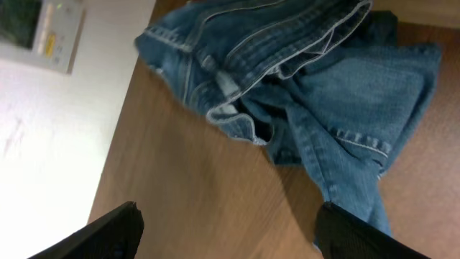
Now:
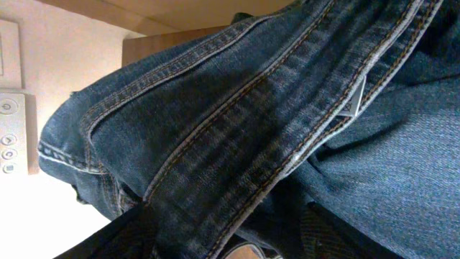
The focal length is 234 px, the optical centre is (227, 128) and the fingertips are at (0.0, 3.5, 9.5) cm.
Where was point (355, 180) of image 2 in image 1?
[315, 85]
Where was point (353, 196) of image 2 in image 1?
[312, 94]
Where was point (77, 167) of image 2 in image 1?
[176, 43]
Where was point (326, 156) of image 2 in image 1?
[304, 74]
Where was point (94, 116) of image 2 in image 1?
[212, 12]
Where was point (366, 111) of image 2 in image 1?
[327, 54]
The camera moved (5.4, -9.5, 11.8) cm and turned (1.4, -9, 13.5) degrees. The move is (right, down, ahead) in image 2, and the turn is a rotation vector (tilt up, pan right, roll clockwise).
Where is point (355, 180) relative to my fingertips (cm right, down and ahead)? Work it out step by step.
Match in image 1: (315, 85)
Lens distortion: small
Corrected for the turn = (315, 85) rotated by (-1.4, 9, -13.5) degrees = (346, 63)
Disparity in y = 63 - 180 = -117 px
Pixels from centre = 63 - 128 = -65 px
Depth = (focal length × move down - pixels from centre × move ahead) / disparity = (234 × (-9.5) - (-65) × 11.8) / (-117) = (-2223 - (-767)) / (-117) = -1456 / (-117) = 12.4 cm
Right of the camera = (x - centre x) × depth / focal length = (355 - 227) × 12.4 / 234 = 6.8 cm
Down from the camera = (y - centre y) × depth / focal length = (180 - 128) × 12.4 / 234 = 2.8 cm
Offset = (right, down, depth) - fingertips = (6.8, 2.8, 12.4) - (0.0, 3.5, 9.5) = (6.8, -0.7, 2.9) cm
Between the fingers? no
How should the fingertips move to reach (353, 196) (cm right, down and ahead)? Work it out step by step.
Match in image 1: (312, 94)
Lens distortion: small
Corrected for the turn = (312, 94) rotated by (-1.4, 9, -13.5) degrees = (345, 73)
Disparity in y = 73 - 196 = -123 px
Pixels from centre = 73 - 128 = -55 px
Depth = (focal length × move down - pixels from centre × move ahead) / disparity = (234 × (-9.5) - (-55) × 11.8) / (-123) = (-2223 - (-649)) / (-123) = -1574 / (-123) = 12.8 cm
Right of the camera = (x - centre x) × depth / focal length = (353 - 227) × 12.8 / 234 = 6.9 cm
Down from the camera = (y - centre y) × depth / focal length = (196 - 128) × 12.8 / 234 = 3.7 cm
Offset = (right, down, depth) - fingertips = (6.9, 3.7, 12.8) - (0.0, 3.5, 9.5) = (6.9, 0.2, 3.3) cm
Between the fingers? no
